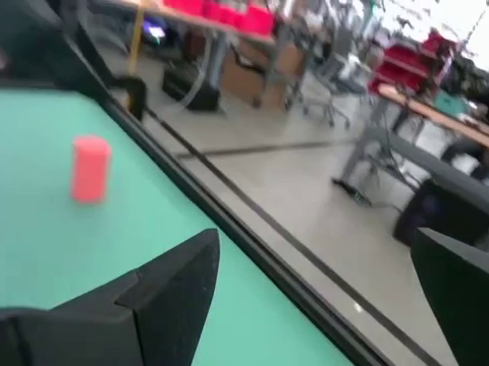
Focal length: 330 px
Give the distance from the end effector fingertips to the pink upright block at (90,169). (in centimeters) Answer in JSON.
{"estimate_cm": 28.0}
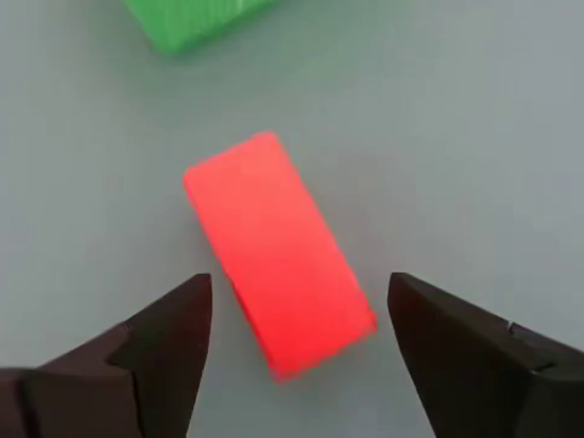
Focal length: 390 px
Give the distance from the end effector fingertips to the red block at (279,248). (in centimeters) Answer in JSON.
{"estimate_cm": 1.4}
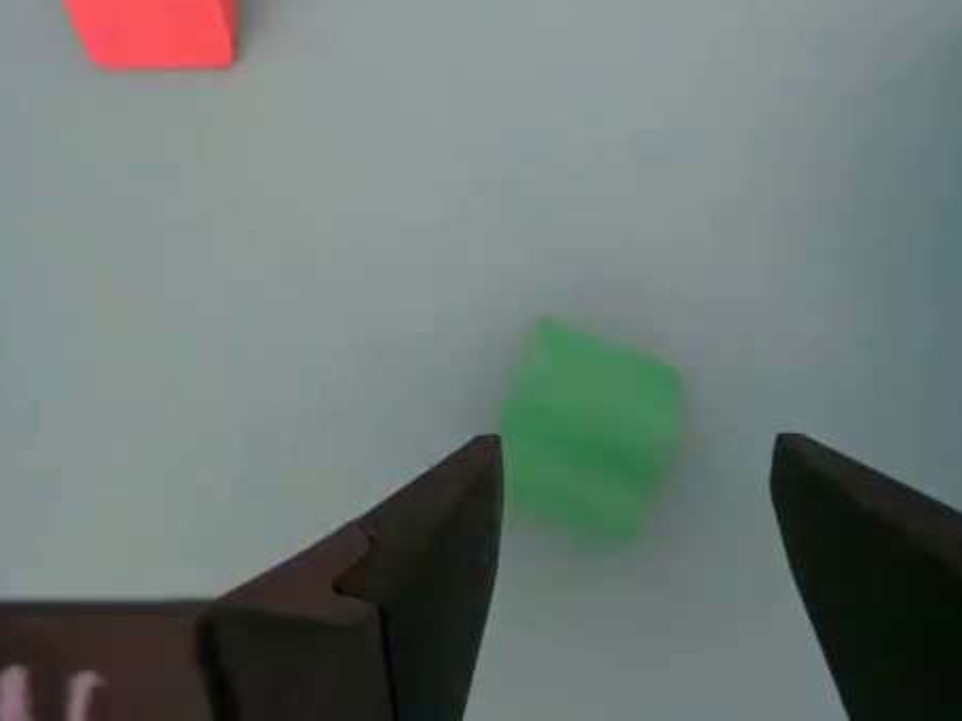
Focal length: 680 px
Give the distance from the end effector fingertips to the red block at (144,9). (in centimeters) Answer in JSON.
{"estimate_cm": 13.2}
